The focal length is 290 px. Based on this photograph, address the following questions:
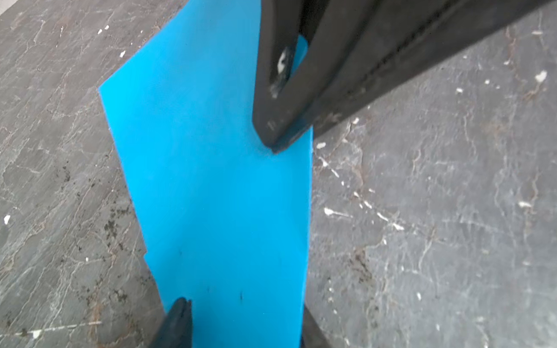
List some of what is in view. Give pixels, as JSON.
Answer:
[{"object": "strip", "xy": [218, 176]}]

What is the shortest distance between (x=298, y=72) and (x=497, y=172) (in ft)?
0.337

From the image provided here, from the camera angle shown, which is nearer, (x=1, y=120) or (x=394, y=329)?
(x=394, y=329)

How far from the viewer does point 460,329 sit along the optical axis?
108 millimetres

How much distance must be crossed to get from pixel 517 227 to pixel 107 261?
0.173 m

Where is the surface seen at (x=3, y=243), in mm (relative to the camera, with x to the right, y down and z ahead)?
(-165, 39, 152)

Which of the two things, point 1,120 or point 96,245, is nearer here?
point 96,245

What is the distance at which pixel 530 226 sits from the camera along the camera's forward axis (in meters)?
0.118

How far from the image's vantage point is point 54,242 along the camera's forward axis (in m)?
0.147

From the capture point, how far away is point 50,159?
0.175 metres

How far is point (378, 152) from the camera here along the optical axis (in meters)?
0.140

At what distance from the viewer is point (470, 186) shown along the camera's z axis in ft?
0.417

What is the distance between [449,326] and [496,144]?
72 millimetres

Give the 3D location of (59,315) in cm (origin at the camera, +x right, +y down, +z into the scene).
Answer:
(-10.6, 6.4, 12.9)

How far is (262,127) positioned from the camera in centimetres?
8.7

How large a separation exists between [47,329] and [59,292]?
15 mm

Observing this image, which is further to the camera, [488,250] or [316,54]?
[488,250]

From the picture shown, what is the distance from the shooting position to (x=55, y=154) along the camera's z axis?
177 mm
